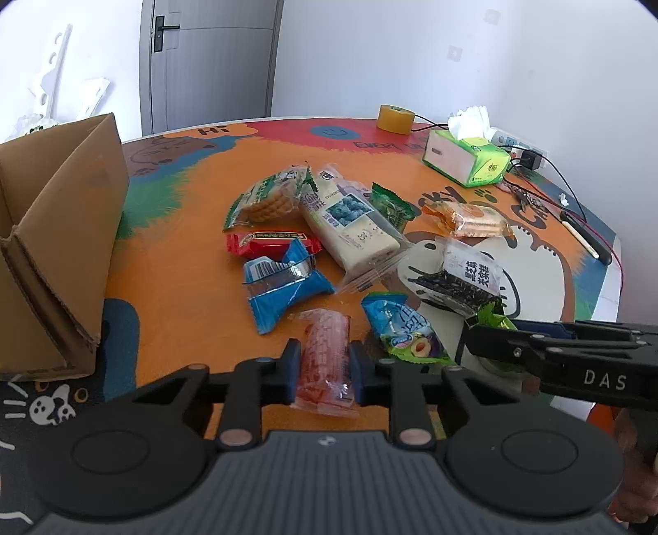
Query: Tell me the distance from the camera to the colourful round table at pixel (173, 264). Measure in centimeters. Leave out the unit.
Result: 21.0
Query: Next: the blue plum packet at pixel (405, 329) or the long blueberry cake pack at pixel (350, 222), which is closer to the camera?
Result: blue plum packet
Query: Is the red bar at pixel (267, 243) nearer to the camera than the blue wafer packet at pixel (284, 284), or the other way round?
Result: blue wafer packet
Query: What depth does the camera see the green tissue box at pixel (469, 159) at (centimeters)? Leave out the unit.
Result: 38.3
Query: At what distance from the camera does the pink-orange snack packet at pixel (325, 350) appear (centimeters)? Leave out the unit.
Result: 14.0
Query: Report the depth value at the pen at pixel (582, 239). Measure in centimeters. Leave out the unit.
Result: 36.7
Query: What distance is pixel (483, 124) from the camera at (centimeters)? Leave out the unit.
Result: 41.6
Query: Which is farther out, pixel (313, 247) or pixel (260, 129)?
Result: pixel (260, 129)
